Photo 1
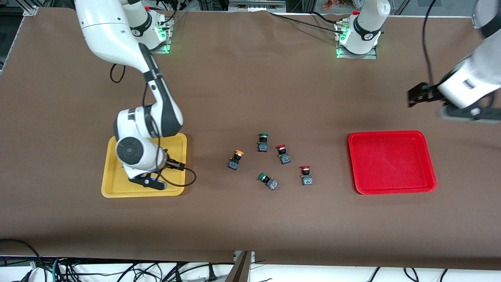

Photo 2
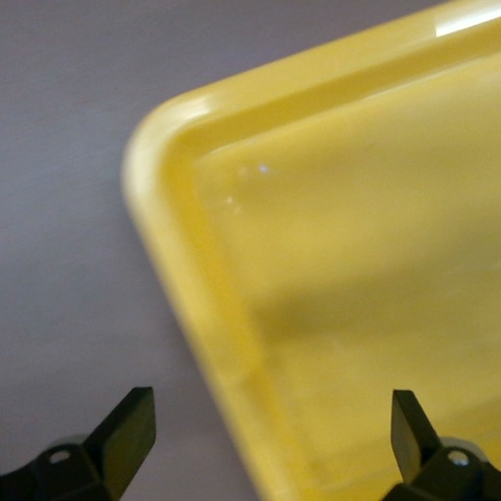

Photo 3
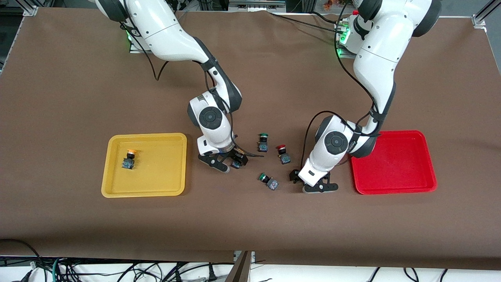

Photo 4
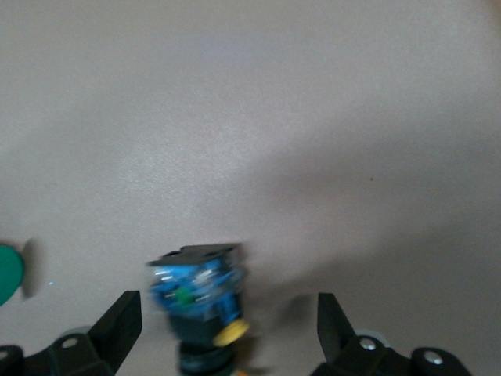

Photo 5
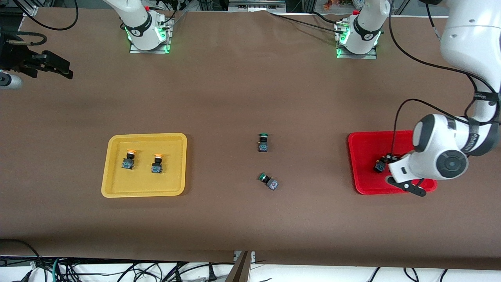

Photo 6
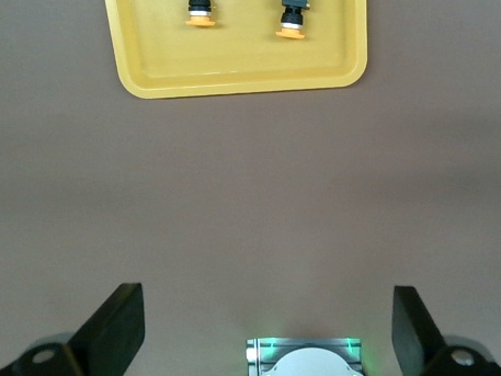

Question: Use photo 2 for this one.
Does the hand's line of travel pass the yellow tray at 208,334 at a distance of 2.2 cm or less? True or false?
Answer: False.

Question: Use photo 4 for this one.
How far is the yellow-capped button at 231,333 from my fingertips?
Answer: The fingertips are 2 cm from the yellow-capped button at 231,333.

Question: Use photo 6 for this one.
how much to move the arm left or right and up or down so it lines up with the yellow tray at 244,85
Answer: Adjust 6 cm left and 9 cm up.

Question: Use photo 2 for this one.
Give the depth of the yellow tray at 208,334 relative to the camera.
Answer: Depth: 20 cm.

